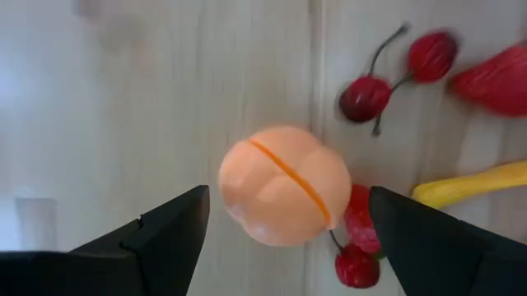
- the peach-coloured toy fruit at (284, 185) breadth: 2.1 inches.
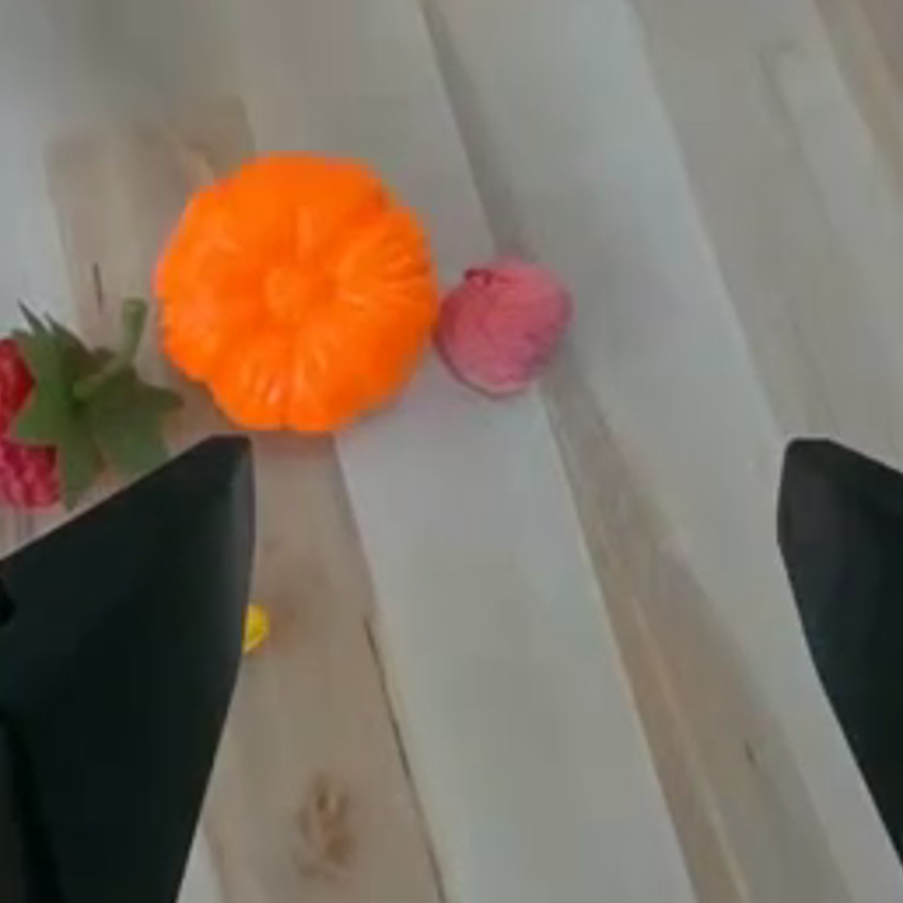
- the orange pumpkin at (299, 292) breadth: 2.0 inches.
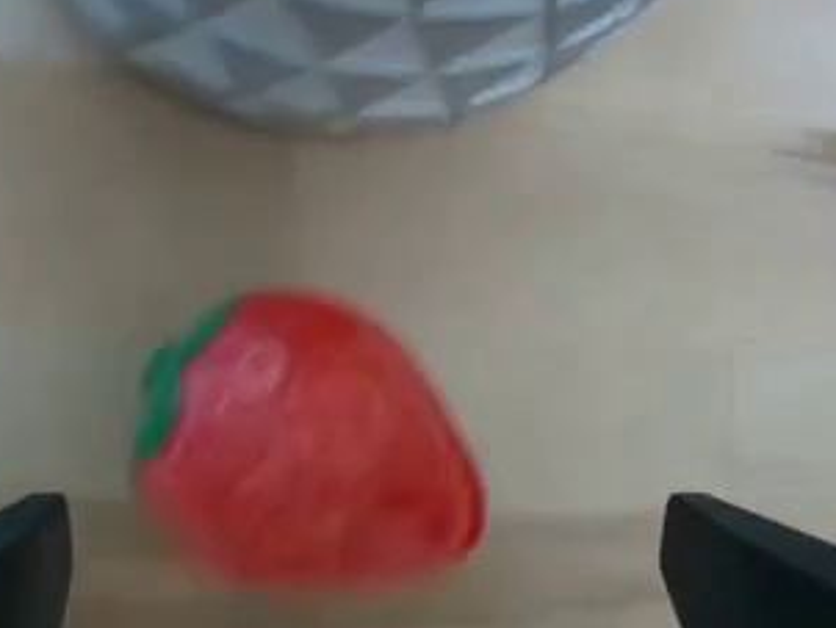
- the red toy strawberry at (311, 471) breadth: 1.7 inches.
